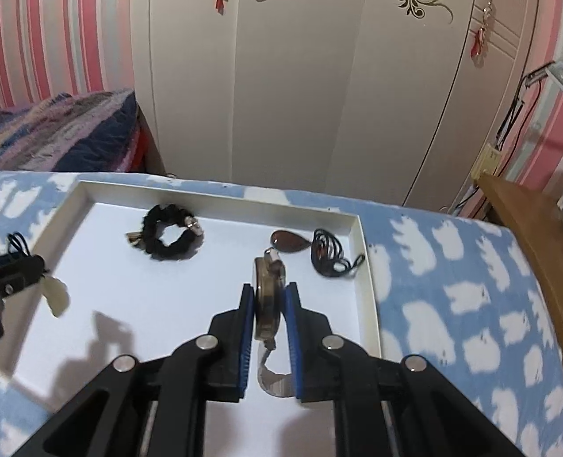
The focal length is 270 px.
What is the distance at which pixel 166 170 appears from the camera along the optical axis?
1096 mm

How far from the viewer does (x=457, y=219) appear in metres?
0.35

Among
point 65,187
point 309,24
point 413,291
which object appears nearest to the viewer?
point 413,291

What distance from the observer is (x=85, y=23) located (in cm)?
95.6

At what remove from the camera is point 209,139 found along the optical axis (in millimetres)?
998

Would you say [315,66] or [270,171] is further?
[270,171]

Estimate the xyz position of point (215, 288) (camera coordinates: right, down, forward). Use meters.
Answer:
(-0.059, 0.054, 0.237)

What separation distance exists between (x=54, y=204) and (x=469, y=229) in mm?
586

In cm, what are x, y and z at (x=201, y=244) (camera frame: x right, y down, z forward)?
(-8.1, 1.6, 26.5)

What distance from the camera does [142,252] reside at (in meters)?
0.25

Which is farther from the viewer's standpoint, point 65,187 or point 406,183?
point 406,183

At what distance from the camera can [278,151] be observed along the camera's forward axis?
1.04 meters

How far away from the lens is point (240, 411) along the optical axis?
16.8 centimetres

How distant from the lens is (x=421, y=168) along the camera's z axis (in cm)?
105.2

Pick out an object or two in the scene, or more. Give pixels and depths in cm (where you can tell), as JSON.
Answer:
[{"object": "round watch", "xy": [267, 294], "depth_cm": 10.7}, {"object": "wooden desk", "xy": [546, 247]}, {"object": "pale pendant", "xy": [56, 294], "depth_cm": 13.2}]

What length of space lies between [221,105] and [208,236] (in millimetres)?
785

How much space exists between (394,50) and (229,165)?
30.92 inches
